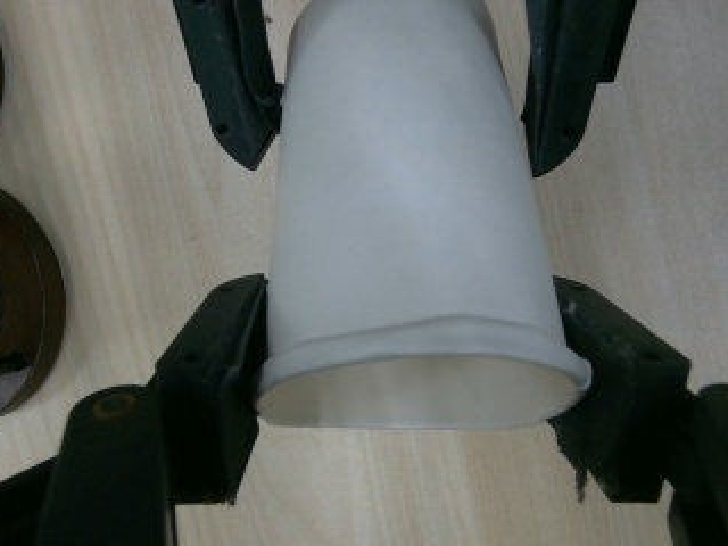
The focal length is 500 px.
Given the spot at pixel <606, 242> and the spot at pixel <333, 105>, the farther one from the lens is the spot at pixel <606, 242>.
A straight line from the spot at pixel <606, 242> to the spot at pixel <12, 224> would be 22.5 cm long.
The spot at pixel <333, 105> lies at a distance from the spot at pixel <667, 271> of about 13.7 cm.
Measured from the camera, the closer of the spot at pixel <667, 271> and the spot at pixel <201, 431> is the spot at pixel <201, 431>.
Straight-line distance, the spot at pixel <201, 431> to the spot at pixel <462, 324>: 3.9 cm.
